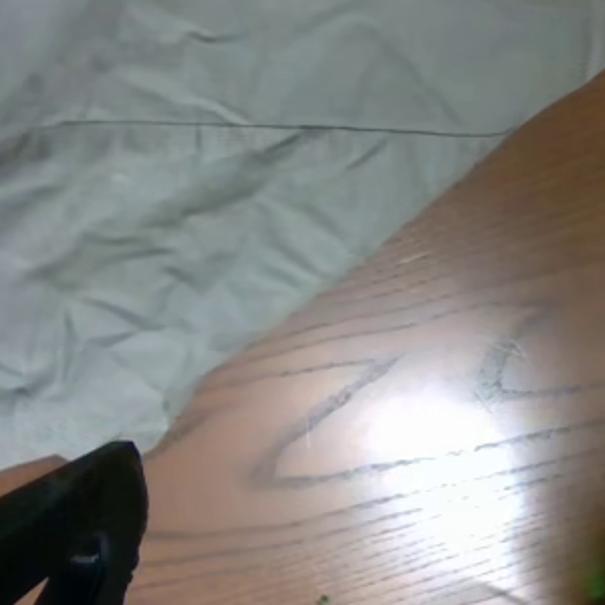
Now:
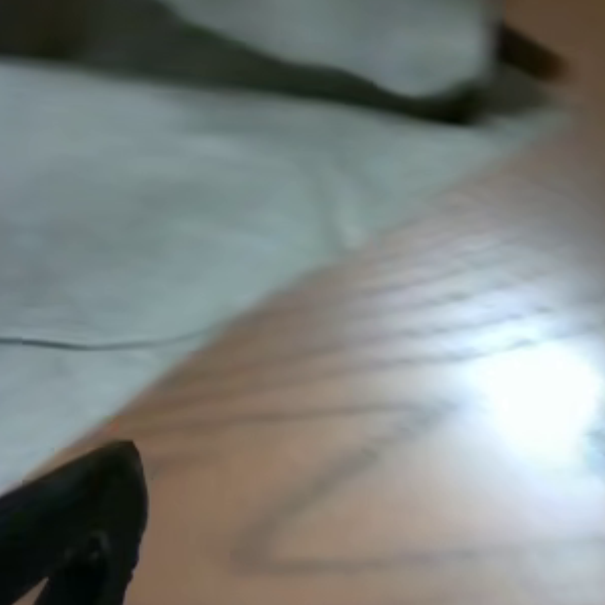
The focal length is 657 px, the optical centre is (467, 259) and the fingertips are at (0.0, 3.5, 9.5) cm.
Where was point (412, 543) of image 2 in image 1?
[369, 458]
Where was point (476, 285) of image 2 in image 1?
[407, 283]
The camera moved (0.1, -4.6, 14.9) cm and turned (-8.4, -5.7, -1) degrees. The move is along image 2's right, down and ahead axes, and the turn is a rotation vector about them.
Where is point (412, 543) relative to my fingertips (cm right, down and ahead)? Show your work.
In image 1: (369, 458)
Lens distortion: small
With the camera's turn undone = (369, 458) rotated by (8.4, 5.7, 1) degrees = (435, 354)
Parallax in y = 354 - 543 = -189 px
Pixels from centre = 354 - 259 = 95 px
Depth = (focal length · move down - pixels from centre · move ahead) / parallax = (657 · (-4.6) - 95 · 14.9) / (-189) = (-3022.2 - 1415.5) / (-189) = -4437.7 / (-189) = 23.5 cm
Right of the camera = (x - centre x) · depth / focal length = (412 - 467) · 23.5 / 657 = -2.0 cm
Down from the camera = (y - centre y) · depth / focal length = (543 - 259) · 23.5 / 657 = 10.2 cm
Offset = (right, down, depth) - fingertips = (-2.0, 10.2, 23.5) - (0.0, 3.5, 9.5) = (-2.0, 6.7, 14.0) cm
Between the fingers? no
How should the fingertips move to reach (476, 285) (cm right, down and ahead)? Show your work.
In image 1: (407, 283)
Lens distortion: small
With the camera's turn undone = (407, 283) rotated by (8.4, 5.7, 1) degrees = (473, 186)
Parallax in y = 186 - 285 = -99 px
Pixels from centre = 186 - 259 = -73 px
Depth = (focal length · move down - pixels from centre · move ahead) / parallax = (657 · (-4.6) - (-73) · 14.9) / (-99) = (-3022.2 - (-1087.7)) / (-99) = -1934.5 / (-99) = 19.5 cm
Right of the camera = (x - centre x) · depth / focal length = (476 - 467) · 19.5 / 657 = 0.3 cm
Down from the camera = (y - centre y) · depth / focal length = (285 - 259) · 19.5 / 657 = 0.8 cm
Offset = (right, down, depth) - fingertips = (0.3, 0.8, 19.5) - (0.0, 3.5, 9.5) = (0.3, -2.7, 10.0) cm
Between the fingers? no
